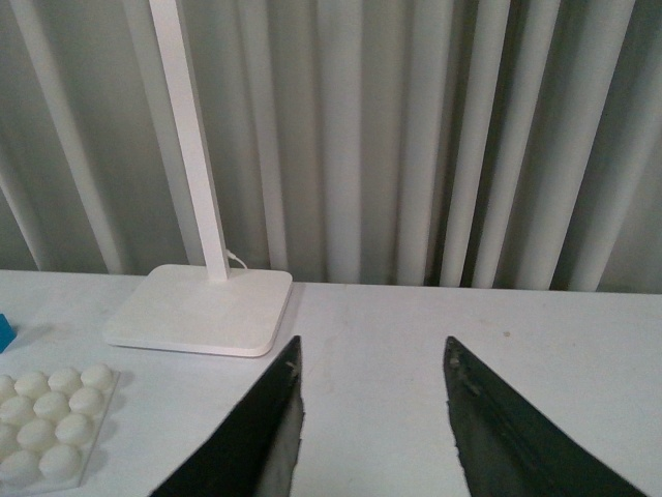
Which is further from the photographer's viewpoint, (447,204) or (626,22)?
(447,204)

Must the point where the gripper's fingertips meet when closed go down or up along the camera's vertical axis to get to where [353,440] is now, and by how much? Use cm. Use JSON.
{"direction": "down", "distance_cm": 14.8}

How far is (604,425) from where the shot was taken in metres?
0.383

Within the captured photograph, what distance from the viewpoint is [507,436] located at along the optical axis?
7.0 cm

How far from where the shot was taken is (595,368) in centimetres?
44.5

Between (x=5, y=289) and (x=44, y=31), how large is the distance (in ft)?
1.194

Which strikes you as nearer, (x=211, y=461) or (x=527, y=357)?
(x=211, y=461)

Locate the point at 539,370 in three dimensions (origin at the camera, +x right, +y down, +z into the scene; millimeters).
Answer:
(226, 127, 444)

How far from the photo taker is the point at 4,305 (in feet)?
1.857

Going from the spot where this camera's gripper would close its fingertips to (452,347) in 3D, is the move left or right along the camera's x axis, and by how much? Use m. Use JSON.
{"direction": "right", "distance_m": 0.020}

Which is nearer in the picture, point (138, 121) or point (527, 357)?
point (527, 357)

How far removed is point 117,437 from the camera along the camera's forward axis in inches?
15.12

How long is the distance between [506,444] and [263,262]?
615 mm

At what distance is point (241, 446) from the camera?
64mm

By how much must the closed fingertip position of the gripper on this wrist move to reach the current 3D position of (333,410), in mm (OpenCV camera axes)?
(-6, 132, 305)

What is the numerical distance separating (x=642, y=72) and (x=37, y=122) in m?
0.757

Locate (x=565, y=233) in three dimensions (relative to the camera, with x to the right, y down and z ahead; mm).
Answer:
(308, -26, 540)

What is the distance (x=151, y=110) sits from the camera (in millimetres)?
537

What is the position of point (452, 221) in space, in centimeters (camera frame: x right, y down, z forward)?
(16.3, -4.4, 55.4)

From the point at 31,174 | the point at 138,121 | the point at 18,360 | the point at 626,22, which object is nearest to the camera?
the point at 626,22

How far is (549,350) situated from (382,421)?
0.730 feet

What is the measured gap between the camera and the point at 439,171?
545 millimetres

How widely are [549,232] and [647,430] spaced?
24.8 cm

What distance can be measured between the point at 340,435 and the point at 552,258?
1.235ft

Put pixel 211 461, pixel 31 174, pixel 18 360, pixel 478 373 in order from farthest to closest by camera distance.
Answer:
pixel 31 174, pixel 18 360, pixel 478 373, pixel 211 461

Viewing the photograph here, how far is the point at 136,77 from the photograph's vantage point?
536 mm

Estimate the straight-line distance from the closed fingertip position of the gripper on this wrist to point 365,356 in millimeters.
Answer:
380
